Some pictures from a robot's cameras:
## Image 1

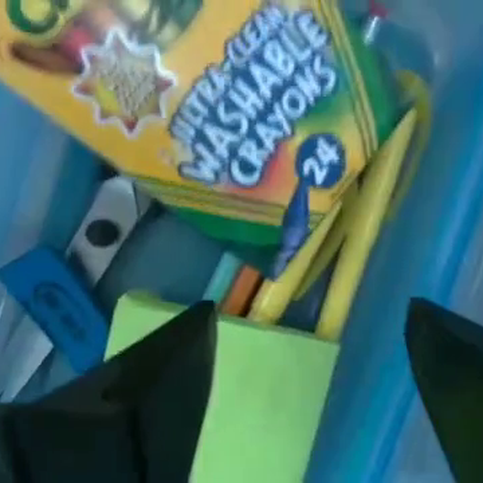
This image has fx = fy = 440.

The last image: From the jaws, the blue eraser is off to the left as seen in the photo.
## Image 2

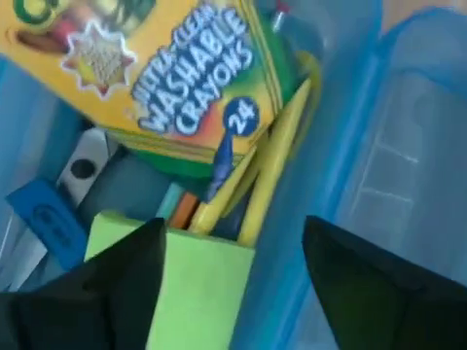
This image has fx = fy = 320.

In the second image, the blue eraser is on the left.
